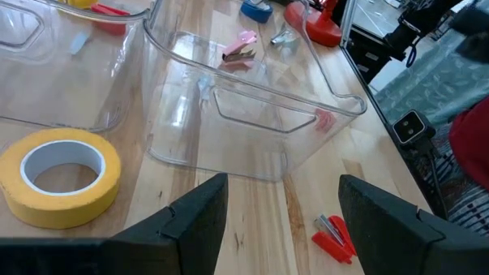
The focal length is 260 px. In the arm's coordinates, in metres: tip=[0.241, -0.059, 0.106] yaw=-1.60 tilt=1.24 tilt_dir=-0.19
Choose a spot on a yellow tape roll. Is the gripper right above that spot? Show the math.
Yellow tape roll: at (59, 172)
Going straight down, the gripper lands: below the image
Error right in the image ≈ -0.120 m
Error up in the image ≈ 0.059 m
Image right, in the arm's axes = (cos(yaw), sin(yaw)) = (cos(-1.60), sin(-1.60)) = (-0.029, -1.000)
Image up, in the arm's axes = (-sin(yaw), cos(yaw)) = (1.000, -0.029)
Move = error right * image right + error up * image up = -0.120 * (-0.029, -1.000) + 0.059 * (1.000, -0.029) = (0.062, 0.118) m
New position = tip + move = (0.241, -0.059) + (0.062, 0.118) = (0.303, 0.059) m
Distance to move = sqrt(0.062^2 + 0.118^2) = 0.133 m
Lined up (within 0.02 m)? 0.133 >= 0.02, so no
